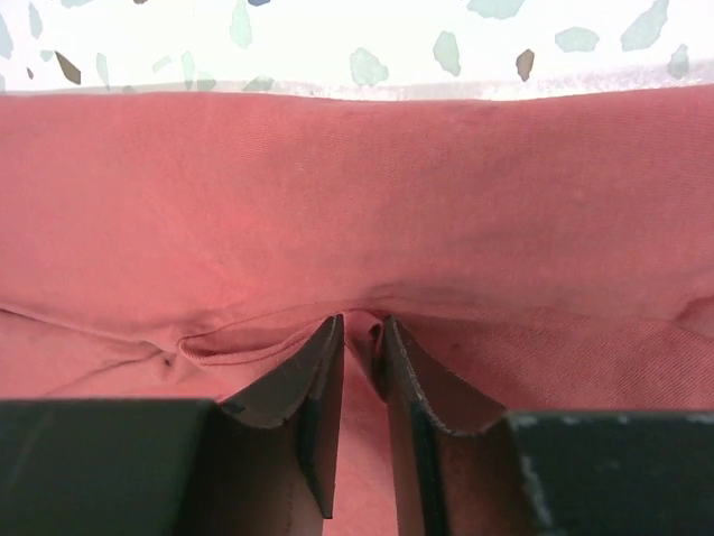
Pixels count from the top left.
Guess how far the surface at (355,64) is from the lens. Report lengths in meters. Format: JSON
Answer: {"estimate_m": 0.153}
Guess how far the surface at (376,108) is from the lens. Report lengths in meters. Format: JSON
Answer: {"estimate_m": 0.130}
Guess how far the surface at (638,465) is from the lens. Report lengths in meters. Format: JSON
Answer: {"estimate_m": 0.030}
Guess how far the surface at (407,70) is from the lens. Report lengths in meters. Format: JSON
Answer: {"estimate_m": 0.147}
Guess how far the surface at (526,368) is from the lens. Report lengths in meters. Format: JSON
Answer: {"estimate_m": 0.137}
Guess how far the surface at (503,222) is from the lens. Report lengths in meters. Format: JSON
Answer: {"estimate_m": 0.123}
